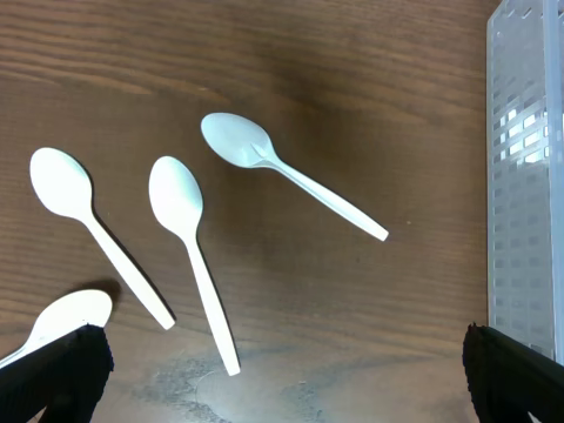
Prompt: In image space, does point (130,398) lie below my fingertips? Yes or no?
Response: Yes.

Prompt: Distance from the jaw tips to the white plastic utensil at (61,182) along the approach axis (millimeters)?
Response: 194 millimeters.

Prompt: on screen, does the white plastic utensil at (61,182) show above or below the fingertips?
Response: Above.

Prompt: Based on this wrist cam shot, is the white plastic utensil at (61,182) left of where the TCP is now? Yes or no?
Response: Yes.

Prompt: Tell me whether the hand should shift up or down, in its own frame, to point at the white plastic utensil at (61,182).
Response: Down.

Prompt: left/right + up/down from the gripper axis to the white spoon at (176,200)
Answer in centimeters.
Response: 7.8 centimeters to the left, 4.5 centimeters down.

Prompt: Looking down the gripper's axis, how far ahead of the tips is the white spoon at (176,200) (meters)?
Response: 0.189 meters.

